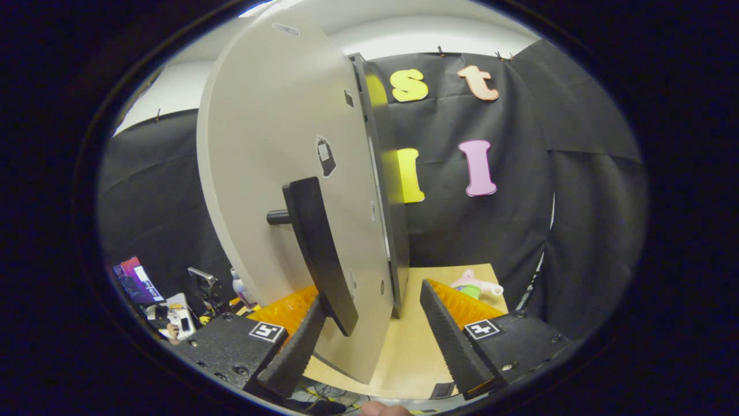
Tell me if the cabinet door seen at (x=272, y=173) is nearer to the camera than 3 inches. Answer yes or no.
No.
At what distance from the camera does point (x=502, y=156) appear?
Roughly 22 inches.
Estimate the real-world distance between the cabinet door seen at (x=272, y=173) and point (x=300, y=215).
Roughly 2 inches.
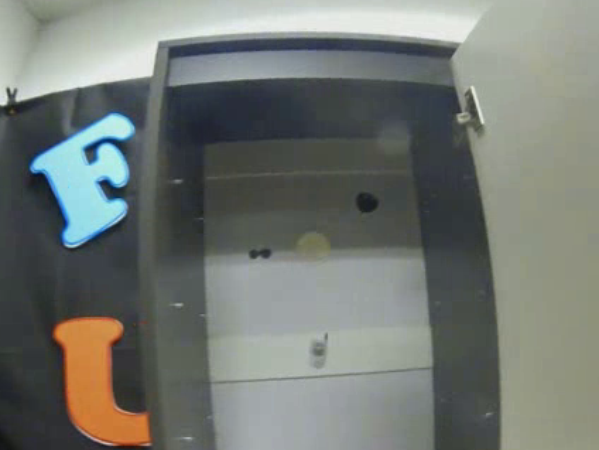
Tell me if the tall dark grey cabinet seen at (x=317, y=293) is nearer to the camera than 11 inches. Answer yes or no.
No.
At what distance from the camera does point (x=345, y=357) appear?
Roughly 25 inches.
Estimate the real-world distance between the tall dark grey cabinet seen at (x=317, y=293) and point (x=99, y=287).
Roughly 19 inches.
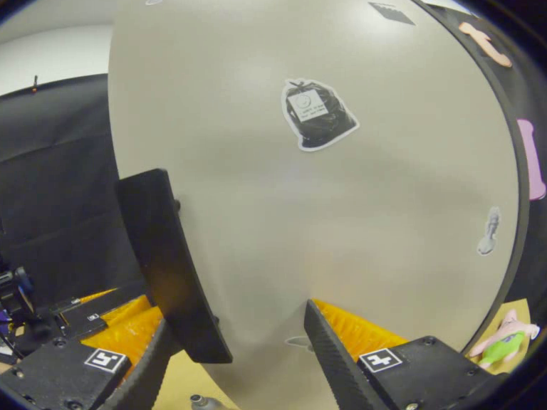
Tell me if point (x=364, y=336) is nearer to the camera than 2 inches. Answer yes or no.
No.
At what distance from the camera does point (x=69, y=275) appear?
Roughly 22 inches.
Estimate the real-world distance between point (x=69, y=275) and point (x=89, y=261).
Roughly 6 inches.
